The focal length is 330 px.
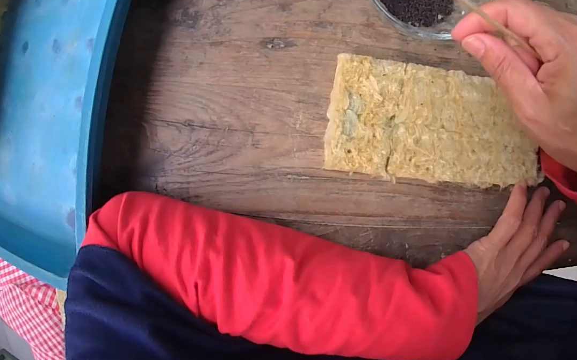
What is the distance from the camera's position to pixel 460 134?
19.2cm

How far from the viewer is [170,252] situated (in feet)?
0.54

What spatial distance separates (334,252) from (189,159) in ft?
0.38

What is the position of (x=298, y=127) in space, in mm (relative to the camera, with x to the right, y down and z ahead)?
(7, -35, 219)

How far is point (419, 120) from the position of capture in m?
0.19

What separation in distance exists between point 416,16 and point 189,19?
0.17m

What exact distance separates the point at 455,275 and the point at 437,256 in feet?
0.16

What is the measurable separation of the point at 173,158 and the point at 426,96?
178 mm

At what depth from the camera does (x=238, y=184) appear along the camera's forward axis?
0.23m

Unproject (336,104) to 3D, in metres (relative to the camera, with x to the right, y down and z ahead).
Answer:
(0.029, -0.046, 0.196)

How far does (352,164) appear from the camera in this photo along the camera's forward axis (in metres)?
0.20

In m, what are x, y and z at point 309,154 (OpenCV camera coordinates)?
(0.014, -0.017, 0.220)

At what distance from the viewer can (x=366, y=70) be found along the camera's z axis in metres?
0.19

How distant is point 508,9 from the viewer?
0.11 meters

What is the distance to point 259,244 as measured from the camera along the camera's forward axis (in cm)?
17.9

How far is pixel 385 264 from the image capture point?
7.50 inches

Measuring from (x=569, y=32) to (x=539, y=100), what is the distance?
0.129ft

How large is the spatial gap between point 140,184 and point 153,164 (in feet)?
0.06
